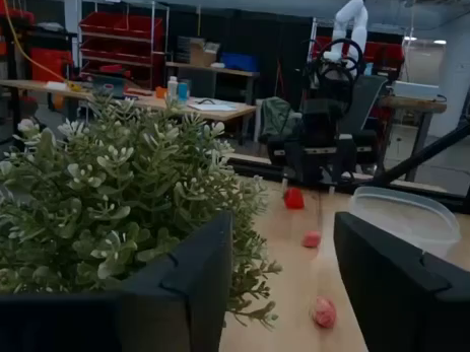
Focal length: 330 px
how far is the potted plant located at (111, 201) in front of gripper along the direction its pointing 0.066 m
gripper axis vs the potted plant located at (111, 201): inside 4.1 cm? no
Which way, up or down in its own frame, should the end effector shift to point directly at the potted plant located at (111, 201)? down
